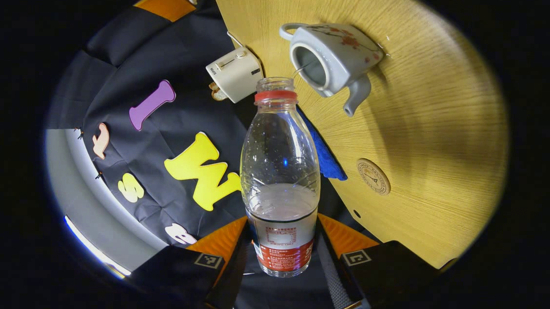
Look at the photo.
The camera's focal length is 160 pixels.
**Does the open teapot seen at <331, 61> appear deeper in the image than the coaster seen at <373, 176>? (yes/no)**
no

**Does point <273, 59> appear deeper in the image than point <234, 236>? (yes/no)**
yes

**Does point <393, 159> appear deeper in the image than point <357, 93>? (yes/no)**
yes

